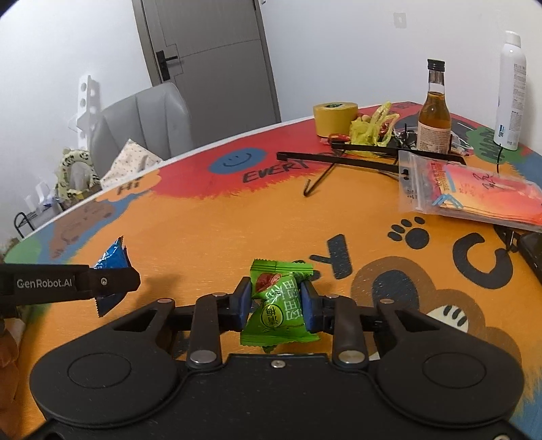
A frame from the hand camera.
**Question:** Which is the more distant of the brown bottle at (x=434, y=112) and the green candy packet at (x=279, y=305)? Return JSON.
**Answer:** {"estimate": "brown bottle"}

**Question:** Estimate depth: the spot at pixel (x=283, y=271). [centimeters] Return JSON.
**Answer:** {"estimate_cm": 14.6}

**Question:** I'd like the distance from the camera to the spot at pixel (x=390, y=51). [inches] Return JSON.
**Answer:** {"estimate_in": 24.7}

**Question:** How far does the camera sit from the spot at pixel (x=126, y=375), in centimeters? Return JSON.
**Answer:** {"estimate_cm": 4.3}

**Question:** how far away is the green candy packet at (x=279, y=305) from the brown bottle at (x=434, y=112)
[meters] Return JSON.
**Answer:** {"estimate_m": 0.323}

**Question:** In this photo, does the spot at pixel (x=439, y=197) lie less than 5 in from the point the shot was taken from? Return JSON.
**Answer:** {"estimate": false}

